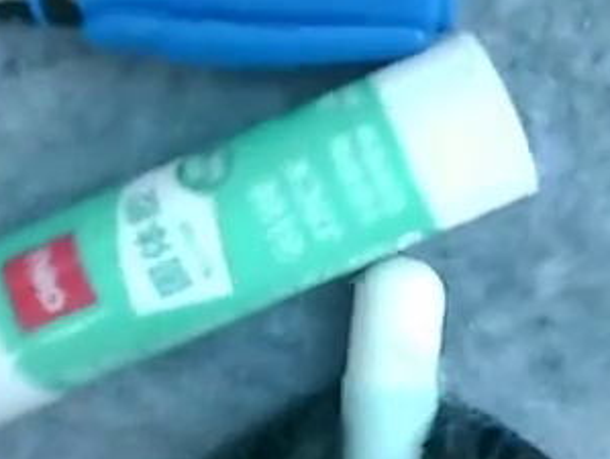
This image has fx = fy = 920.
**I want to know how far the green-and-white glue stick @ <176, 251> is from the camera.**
100 millimetres

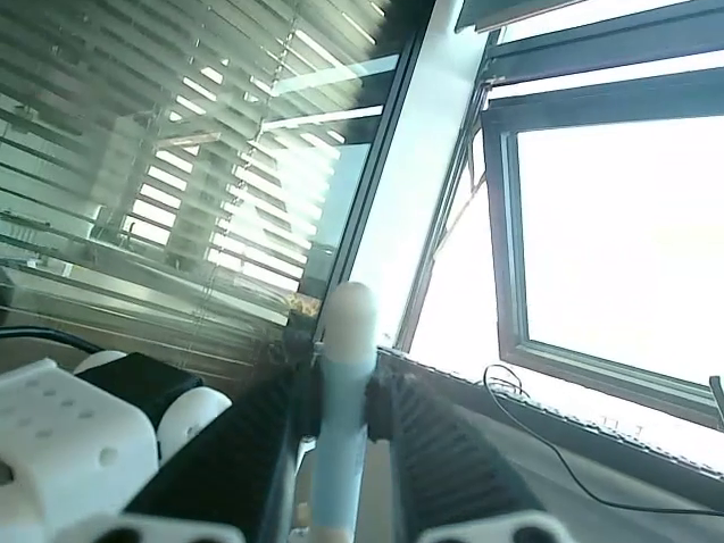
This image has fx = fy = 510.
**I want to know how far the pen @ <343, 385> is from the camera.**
121 millimetres

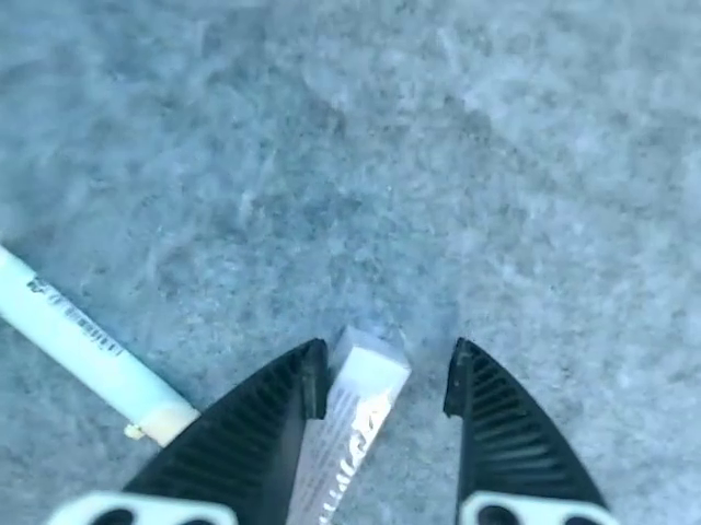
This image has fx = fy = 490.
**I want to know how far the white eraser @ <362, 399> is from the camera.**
120 millimetres

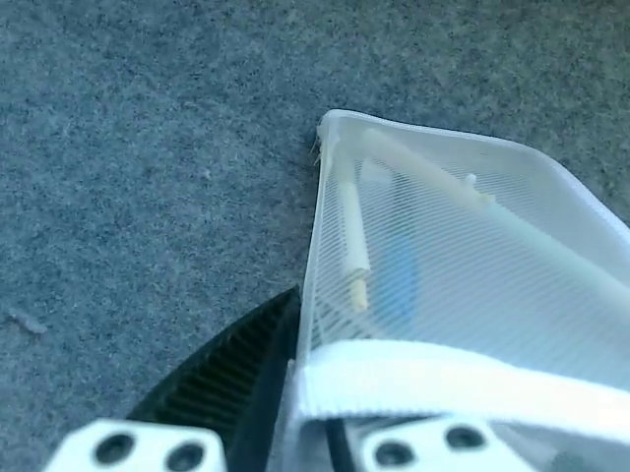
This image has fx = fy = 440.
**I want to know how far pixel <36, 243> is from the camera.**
248 millimetres

